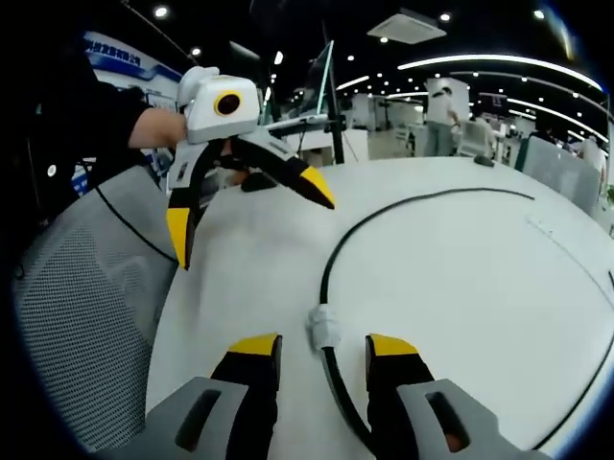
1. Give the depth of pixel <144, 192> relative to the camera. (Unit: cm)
23.7 cm
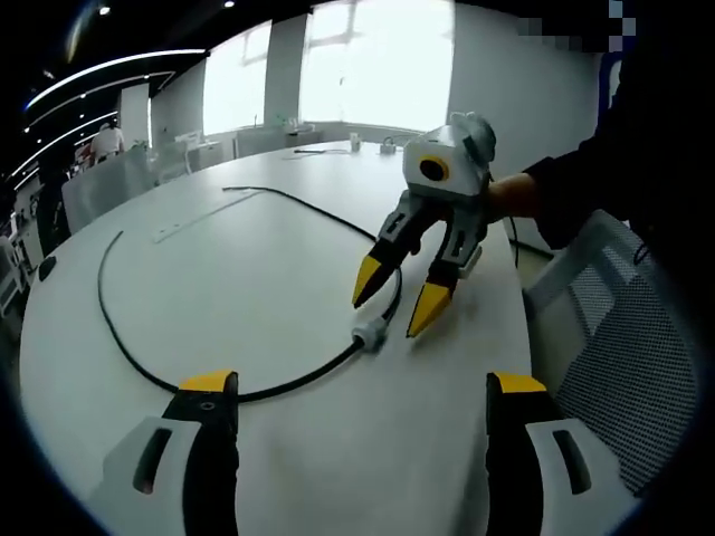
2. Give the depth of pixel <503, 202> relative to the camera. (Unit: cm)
23.7 cm
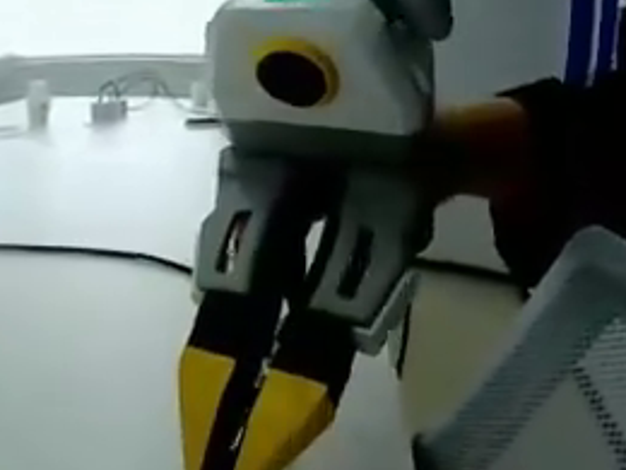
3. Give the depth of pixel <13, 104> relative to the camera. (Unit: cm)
166.1 cm
